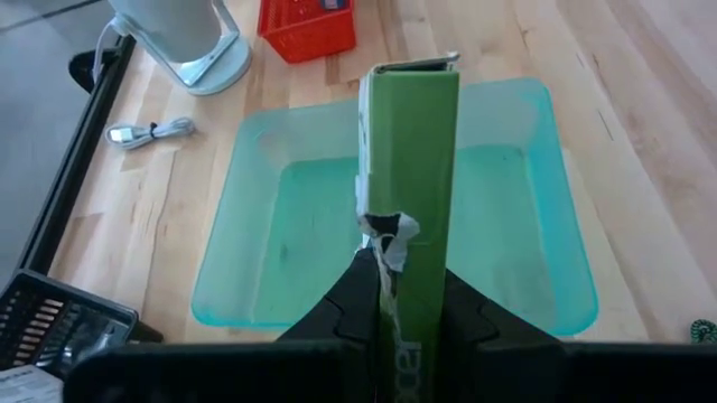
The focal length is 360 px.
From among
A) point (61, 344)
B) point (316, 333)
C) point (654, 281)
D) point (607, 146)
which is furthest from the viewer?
point (61, 344)

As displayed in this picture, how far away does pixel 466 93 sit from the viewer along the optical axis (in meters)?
0.283

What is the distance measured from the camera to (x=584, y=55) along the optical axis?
13.62 inches

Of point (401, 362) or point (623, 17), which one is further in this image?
point (623, 17)

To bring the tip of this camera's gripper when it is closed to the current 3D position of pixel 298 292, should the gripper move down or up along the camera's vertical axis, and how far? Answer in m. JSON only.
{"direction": "down", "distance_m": 0.054}

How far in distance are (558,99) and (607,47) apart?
0.257 ft

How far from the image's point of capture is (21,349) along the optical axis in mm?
326

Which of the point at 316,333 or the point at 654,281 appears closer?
the point at 316,333

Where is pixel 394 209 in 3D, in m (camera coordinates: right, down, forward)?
(0.006, 0.001, 0.063)

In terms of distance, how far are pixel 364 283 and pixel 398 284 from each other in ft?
0.052

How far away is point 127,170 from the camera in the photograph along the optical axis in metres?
0.429

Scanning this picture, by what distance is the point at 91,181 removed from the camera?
1.431 feet

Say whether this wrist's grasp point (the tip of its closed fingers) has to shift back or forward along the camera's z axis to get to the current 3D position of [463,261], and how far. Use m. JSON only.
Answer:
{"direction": "forward", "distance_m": 0.173}

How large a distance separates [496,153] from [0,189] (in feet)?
8.339

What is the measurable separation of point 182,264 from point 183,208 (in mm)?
65

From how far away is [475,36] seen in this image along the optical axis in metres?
0.393

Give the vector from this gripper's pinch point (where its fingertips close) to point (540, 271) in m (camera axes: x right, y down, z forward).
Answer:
(0.121, 0.029, 0.155)

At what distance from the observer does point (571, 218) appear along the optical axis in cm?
21.0

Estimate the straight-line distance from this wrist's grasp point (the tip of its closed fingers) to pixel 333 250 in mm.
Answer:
209

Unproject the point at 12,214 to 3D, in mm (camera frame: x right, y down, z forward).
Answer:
(-1700, 44, 1752)

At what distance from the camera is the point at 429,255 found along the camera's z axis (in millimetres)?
66

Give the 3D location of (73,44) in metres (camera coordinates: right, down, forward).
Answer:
(-1.924, -1.076, 2.396)

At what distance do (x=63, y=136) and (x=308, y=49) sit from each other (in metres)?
2.185

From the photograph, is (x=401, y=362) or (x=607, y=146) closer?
(x=401, y=362)

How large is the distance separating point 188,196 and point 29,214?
76.07 inches

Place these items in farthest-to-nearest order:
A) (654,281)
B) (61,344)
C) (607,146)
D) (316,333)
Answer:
(61,344) > (607,146) > (654,281) > (316,333)

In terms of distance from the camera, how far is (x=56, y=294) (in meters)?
0.336
